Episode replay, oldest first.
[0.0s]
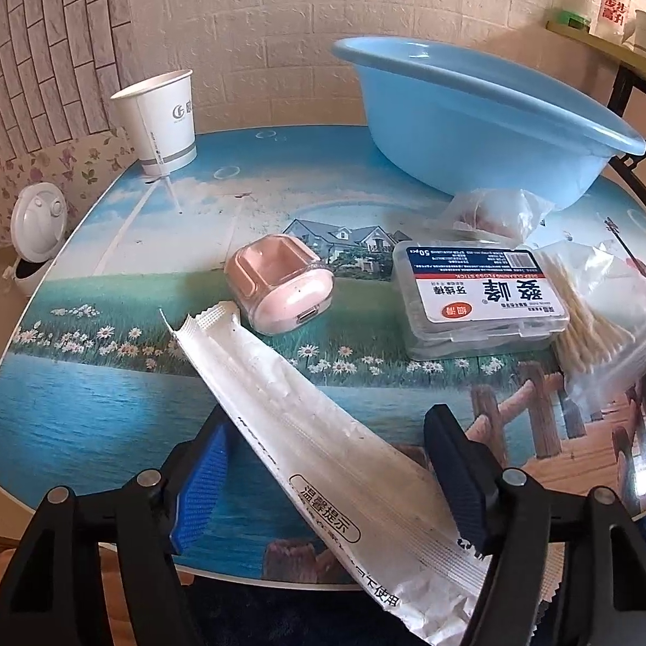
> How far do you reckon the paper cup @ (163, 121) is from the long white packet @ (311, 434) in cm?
25.8 cm or so.
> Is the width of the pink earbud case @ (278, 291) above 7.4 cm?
No.
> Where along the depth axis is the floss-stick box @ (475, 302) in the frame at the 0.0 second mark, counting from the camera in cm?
Maybe 12.9 cm.
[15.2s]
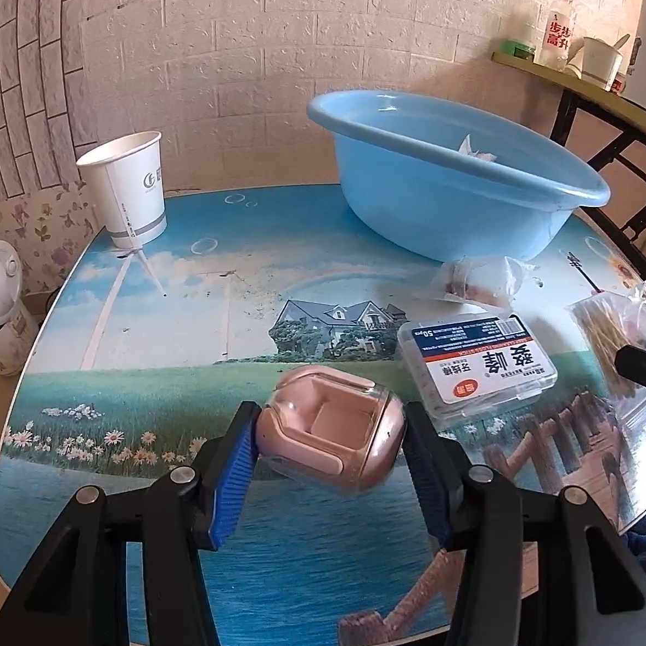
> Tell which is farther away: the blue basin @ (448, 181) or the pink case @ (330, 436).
The blue basin, by depth.
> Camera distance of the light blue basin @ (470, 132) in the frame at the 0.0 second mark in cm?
15.7 cm or so.
